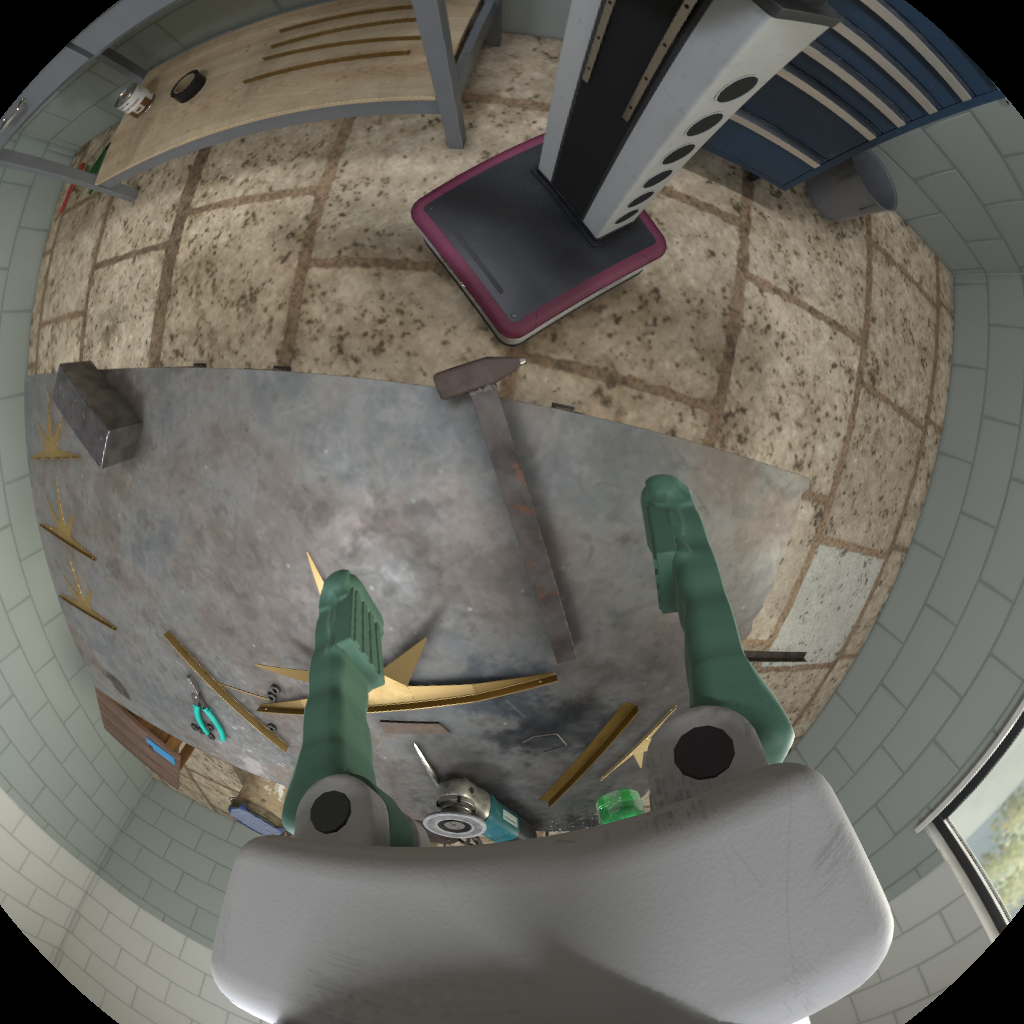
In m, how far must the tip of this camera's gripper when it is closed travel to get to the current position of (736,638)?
0.086

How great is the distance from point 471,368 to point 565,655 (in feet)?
1.097

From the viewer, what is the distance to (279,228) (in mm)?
777

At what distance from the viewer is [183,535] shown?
40.7 centimetres

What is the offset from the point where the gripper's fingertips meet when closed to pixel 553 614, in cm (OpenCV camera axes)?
(5.0, 9.7, 28.5)

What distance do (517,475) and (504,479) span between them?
0.013 m

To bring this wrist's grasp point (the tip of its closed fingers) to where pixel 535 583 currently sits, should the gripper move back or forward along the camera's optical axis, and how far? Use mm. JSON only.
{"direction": "forward", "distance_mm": 272}

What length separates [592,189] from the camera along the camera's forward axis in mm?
485

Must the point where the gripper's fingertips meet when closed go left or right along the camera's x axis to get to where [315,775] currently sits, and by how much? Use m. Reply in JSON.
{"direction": "left", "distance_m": 0.037}

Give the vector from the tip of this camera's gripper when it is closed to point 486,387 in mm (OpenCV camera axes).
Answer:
(-20, -129, 206)

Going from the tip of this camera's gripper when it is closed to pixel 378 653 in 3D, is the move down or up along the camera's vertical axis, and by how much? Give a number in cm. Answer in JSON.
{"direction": "down", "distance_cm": 3.0}

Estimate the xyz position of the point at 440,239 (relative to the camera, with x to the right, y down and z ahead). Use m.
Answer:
(-0.142, -0.541, 0.632)

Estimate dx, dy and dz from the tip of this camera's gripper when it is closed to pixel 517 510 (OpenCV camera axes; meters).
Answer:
(0.009, -0.018, 0.245)

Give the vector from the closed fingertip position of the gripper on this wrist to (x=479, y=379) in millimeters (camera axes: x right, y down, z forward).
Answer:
(-26, -136, 203)

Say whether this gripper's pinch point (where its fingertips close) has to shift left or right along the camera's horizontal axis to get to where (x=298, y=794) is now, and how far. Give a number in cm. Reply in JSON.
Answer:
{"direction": "left", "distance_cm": 4.0}

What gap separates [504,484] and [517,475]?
0.015 m

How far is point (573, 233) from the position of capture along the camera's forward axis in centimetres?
63.2

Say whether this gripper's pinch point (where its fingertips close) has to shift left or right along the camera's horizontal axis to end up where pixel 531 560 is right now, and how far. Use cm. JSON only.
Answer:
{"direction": "right", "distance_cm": 2.4}

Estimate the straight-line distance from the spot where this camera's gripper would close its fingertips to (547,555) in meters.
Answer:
0.267

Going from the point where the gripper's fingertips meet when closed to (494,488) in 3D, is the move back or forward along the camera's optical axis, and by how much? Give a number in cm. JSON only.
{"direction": "forward", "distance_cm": 26.4}
